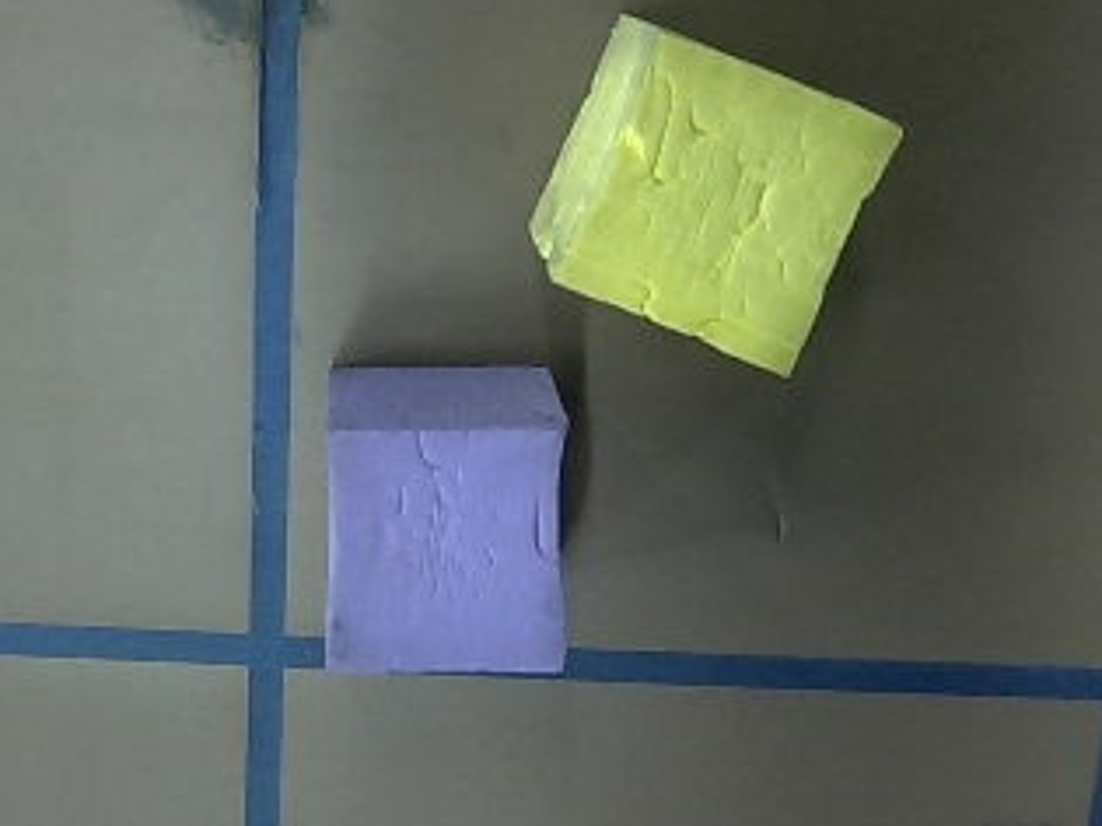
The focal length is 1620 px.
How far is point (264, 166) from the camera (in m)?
0.42
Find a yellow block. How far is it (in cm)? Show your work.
Location: (704, 187)
Endpoints: (568, 138), (840, 250)
Span in the image = √((840 − 568)² + (250 − 138)²) = 294 px
Physical span ≈ 7.0 cm
Depth = focal length × physical span / span in the image = 1620 × 7.0 / 294 = 38.6 cm
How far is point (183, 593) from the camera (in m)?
0.45
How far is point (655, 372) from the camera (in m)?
0.43
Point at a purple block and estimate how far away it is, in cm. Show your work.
Location: (442, 449)
Endpoints: (446, 369), (446, 670)
Span in the image = 670 − 369 = 301 px
Physical span ≈ 7.5 cm
Depth = focal length × physical span / span in the image = 1620 × 7.5 / 301 = 40.4 cm
